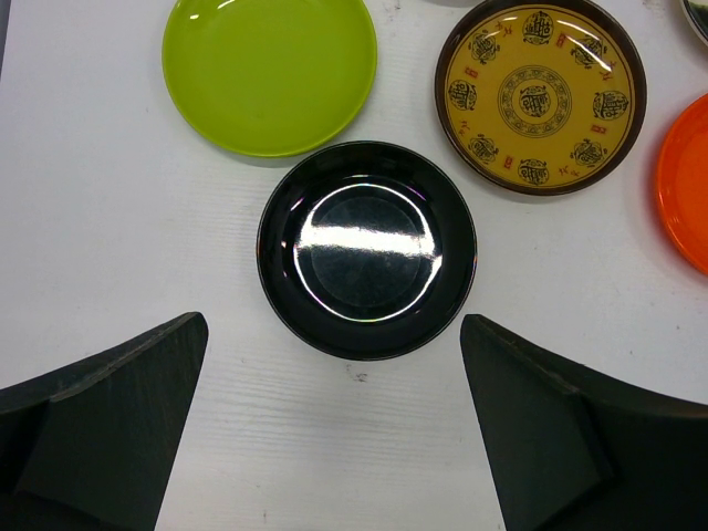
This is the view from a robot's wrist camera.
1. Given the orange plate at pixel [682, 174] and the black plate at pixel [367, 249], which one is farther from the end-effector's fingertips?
the orange plate
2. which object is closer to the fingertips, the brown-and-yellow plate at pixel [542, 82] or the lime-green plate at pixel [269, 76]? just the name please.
the lime-green plate
